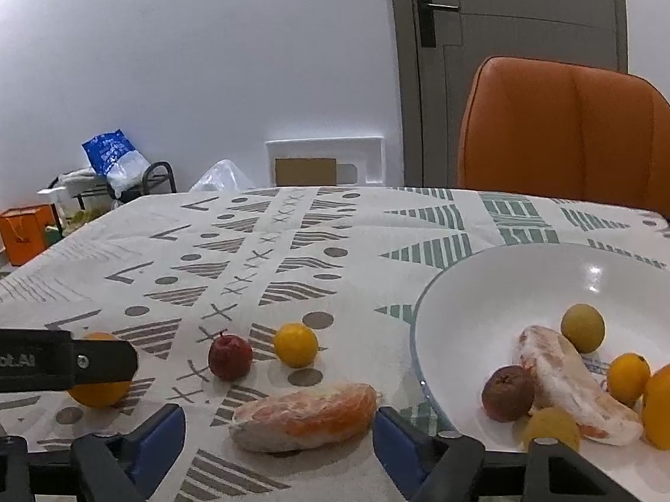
1. After turning the printed photo 360 degrees, which side of the small orange fruit at (x=87, y=398) is the red fruit at (x=229, y=353) on, right or left?
(A) right (B) left
A
2. If the arms must not cross, with one working from the image's left and the other from its right, which object goes to the left arm, the small orange fruit at (x=87, y=398) or the green-yellow fruit at (x=584, y=325)?
(A) the small orange fruit (B) the green-yellow fruit
A
3. Suppose two grippers wait at opposite side edges of the image. Which one, right or left, has the longer reach to the red fruit at (x=229, y=353)?
(A) right (B) left
A
